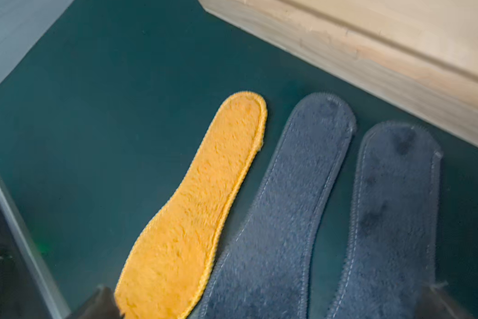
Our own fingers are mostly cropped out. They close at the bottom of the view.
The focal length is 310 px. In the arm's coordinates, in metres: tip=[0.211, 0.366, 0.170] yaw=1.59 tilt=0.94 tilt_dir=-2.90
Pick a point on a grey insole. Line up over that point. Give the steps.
Grey insole: pixel (255, 301)
Spot straight below the gripper: (326, 294)
Offset right in the image ≈ -0.056 m
Offset up in the image ≈ -0.005 m
Image right, in the arm's axes = (cos(yaw), sin(yaw)) = (cos(1.59), sin(1.59)) = (-0.019, 1.000)
Image up, in the arm's axes = (-sin(yaw), cos(yaw)) = (-1.000, -0.019)
Move = offset right · image right + offset up · image up = -0.056 · (-0.019, 1.000) + (-0.005) · (-1.000, -0.019) = (0.006, -0.056) m
New position = tip + move = (0.211, 0.366) + (0.006, -0.056) = (0.217, 0.310) m
Distance to move = √(0.006² + (-0.056)²) = 0.056 m
Lined up before the move (within 0.02 m)? 0.056 ≥ 0.02, so no
